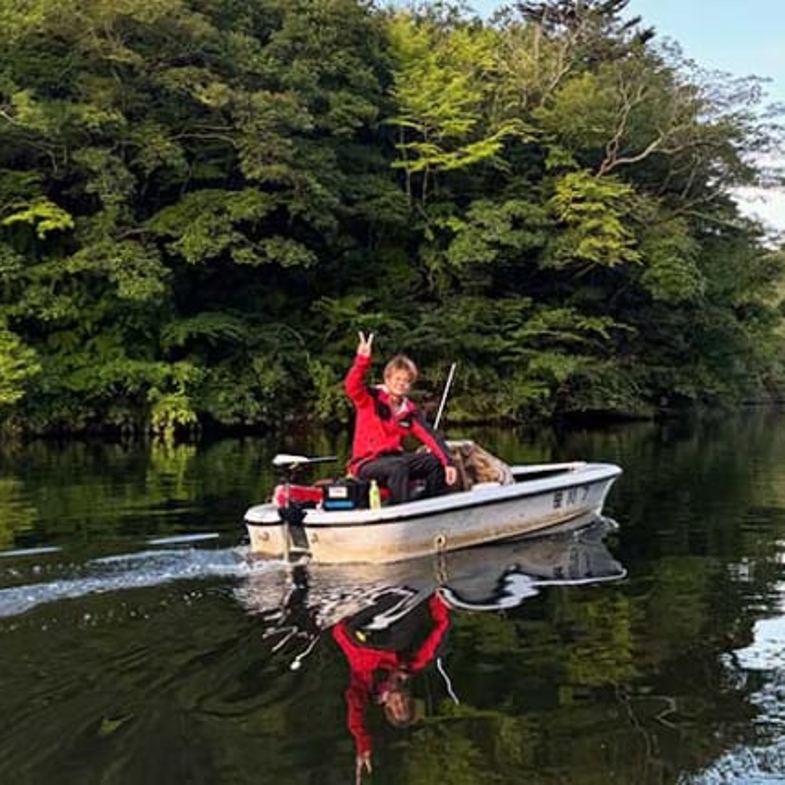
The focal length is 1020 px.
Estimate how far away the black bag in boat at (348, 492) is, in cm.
811.7
